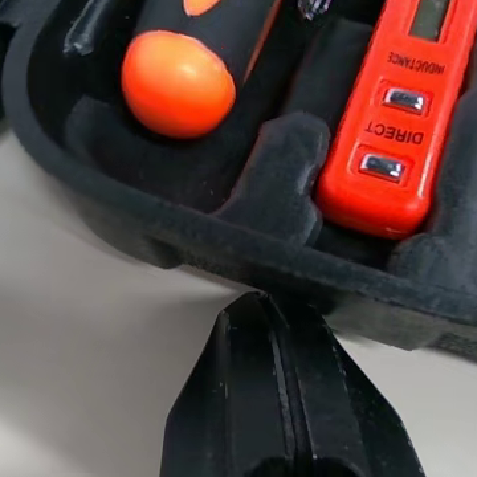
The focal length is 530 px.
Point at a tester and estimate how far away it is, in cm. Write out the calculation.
Pixel: (400, 96)
Endpoints: (356, 79), (454, 105)
Apparent size = sqrt((454 - 356)^2 + (105 - 79)^2) = 101 px
Physical size ≈ 1.7 cm
Depth = focal length * physical size / apparent size = 530 * 1.7 / 101 = 8.9 cm
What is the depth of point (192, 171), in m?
0.101
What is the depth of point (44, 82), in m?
0.088
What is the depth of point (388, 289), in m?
0.067
